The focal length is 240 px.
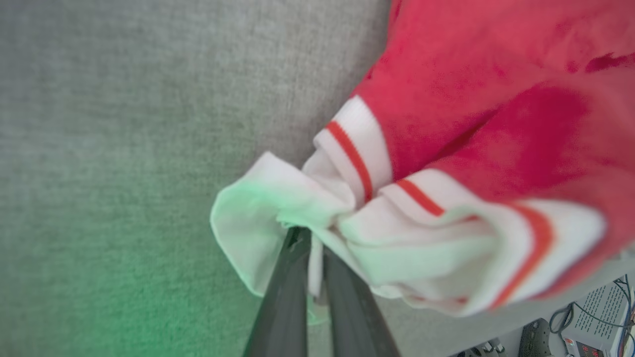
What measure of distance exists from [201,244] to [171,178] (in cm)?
2.6

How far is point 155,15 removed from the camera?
67mm

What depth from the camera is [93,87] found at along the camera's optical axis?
0.212ft

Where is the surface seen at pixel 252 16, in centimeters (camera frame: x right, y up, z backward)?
(-2.0, 4.9, -7.5)

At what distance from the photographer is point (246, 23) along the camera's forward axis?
7.5cm

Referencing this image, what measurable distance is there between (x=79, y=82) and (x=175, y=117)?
2.6cm

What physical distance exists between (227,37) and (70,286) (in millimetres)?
91

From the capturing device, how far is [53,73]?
61 mm

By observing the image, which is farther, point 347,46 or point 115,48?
point 347,46

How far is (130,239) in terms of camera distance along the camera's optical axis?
0.07m

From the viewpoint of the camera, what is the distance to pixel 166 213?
0.08 metres

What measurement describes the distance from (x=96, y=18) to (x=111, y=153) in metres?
0.04

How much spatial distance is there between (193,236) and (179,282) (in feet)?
0.06

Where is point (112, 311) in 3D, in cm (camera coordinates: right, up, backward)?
(-6.8, -4.7, -7.8)

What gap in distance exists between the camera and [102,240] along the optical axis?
7.1 cm

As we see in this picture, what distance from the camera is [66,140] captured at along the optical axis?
2.54 inches

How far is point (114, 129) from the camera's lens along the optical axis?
68 millimetres

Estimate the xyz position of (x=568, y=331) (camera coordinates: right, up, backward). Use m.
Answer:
(0.889, -0.562, -0.798)

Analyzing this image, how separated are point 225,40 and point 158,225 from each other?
62 millimetres

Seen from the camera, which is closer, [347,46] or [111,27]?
[111,27]
